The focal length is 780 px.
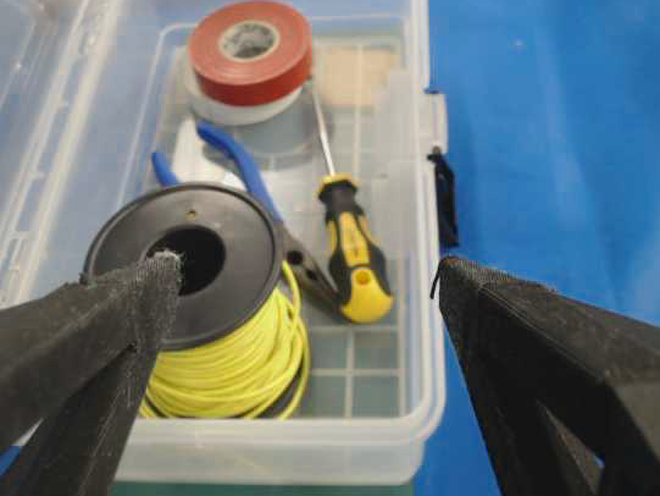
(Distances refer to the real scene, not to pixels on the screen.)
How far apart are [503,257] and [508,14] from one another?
0.197 metres

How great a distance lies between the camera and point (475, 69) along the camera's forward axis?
0.488 metres

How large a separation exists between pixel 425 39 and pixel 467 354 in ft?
0.876

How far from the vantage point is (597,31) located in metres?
0.501

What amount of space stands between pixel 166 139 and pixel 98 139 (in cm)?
6.5

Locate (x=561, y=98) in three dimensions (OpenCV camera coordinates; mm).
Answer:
(138, -89, 468)

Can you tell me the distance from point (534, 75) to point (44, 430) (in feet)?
1.366

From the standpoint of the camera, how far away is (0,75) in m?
0.493

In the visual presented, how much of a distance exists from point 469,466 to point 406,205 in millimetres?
119

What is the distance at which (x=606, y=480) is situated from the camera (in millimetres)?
93

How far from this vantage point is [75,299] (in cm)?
12.6

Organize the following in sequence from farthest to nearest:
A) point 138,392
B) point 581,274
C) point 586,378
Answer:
point 581,274
point 138,392
point 586,378

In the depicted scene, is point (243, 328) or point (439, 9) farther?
point (439, 9)

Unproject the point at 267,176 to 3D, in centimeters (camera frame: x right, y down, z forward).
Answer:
(-3.6, -4.1, 44.5)

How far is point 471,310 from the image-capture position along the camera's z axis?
5.66 inches

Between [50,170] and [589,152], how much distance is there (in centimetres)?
29.0

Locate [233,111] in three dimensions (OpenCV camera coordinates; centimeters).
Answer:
(-5.7, -8.0, 45.7)

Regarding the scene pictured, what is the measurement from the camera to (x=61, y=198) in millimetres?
364

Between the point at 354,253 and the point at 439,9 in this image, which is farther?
the point at 439,9

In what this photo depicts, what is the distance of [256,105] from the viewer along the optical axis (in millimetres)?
452

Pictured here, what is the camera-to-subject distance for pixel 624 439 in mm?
89

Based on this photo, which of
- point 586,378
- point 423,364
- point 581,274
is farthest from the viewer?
point 581,274
